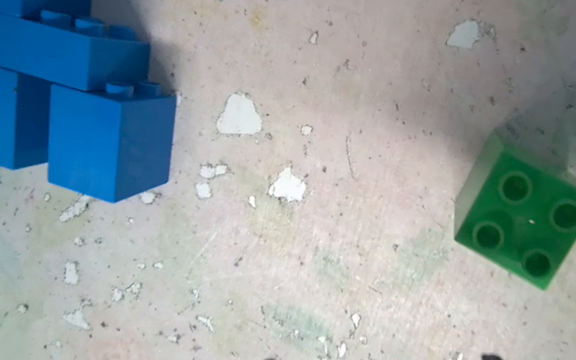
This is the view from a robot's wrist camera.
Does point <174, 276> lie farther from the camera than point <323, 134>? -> yes
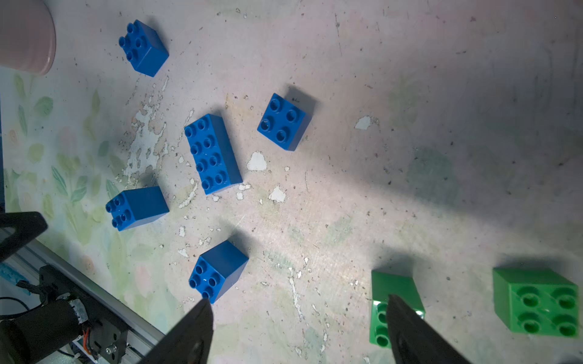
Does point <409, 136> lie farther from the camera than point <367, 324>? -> no
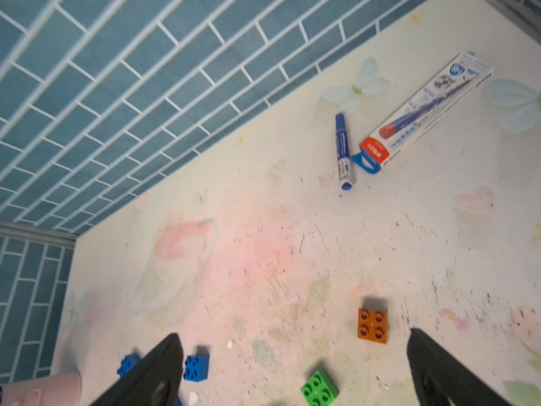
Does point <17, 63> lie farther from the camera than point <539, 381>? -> yes
